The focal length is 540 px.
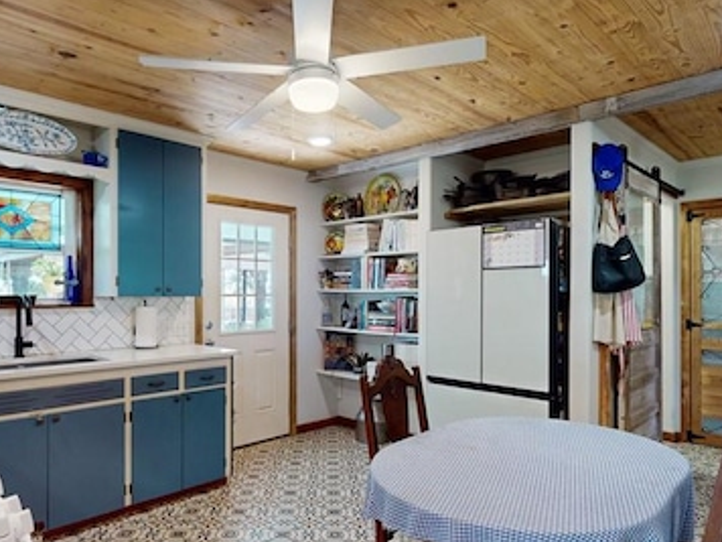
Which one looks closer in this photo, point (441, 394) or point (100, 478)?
point (100, 478)

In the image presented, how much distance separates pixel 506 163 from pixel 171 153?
2.67 m

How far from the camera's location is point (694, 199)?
15.8 ft

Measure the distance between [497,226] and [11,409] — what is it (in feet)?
9.93

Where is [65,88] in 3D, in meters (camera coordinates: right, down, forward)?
(-1.64, -1.00, 2.95)

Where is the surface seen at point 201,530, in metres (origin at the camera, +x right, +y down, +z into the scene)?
(-0.89, 1.45, 2.83)

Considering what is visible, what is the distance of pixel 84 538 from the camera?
8.78ft

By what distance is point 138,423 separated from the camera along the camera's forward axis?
3.06 metres

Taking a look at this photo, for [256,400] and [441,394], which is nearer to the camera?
[441,394]

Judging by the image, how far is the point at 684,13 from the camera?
7.74 ft

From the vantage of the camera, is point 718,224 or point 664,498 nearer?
point 664,498

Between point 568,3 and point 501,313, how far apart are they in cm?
186

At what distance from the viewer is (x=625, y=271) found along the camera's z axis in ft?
10.9

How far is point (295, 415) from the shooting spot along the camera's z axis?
190 inches

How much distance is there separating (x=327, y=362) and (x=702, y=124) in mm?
3420

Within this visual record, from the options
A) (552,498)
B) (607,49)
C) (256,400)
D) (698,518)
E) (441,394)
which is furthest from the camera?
(256,400)

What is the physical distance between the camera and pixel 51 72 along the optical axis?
2.74 m

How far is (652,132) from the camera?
4.01m

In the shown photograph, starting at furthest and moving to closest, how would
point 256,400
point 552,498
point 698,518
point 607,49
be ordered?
point 256,400, point 698,518, point 607,49, point 552,498

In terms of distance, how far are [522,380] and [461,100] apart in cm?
175

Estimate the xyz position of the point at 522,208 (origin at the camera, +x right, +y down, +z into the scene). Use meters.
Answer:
(1.18, -0.45, 4.16)

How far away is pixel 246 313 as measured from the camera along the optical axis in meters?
4.59

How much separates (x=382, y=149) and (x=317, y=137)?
688 millimetres
